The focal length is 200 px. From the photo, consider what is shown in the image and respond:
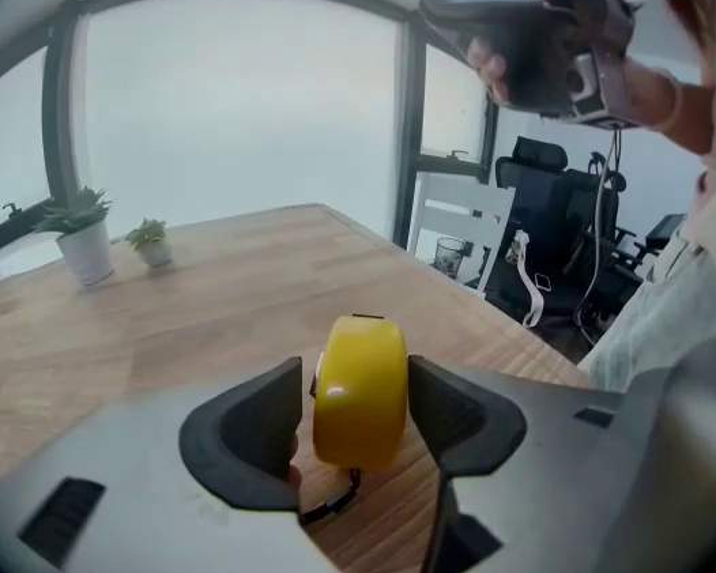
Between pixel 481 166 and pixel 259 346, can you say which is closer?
pixel 259 346

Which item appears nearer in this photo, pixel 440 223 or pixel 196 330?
pixel 196 330

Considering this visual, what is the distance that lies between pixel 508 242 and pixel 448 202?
56.9 centimetres

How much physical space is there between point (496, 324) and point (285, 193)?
97.3 cm

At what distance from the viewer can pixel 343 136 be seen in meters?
0.850

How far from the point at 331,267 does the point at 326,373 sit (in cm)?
22.6

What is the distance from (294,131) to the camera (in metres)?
0.742

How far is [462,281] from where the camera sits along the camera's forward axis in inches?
61.27

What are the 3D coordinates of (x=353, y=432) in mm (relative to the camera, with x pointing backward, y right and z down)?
(-76, -2, 59)

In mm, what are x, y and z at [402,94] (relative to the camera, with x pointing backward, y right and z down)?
(-815, 247, -1022)

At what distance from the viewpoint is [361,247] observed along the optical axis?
360mm

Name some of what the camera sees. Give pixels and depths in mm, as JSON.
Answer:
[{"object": "tape measure", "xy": [358, 384], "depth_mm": 79}]

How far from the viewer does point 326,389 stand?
78mm

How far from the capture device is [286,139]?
748mm

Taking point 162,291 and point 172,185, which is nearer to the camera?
point 162,291

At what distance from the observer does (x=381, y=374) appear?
0.081 metres

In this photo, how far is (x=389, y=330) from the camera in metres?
0.099

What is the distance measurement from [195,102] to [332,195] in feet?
2.520
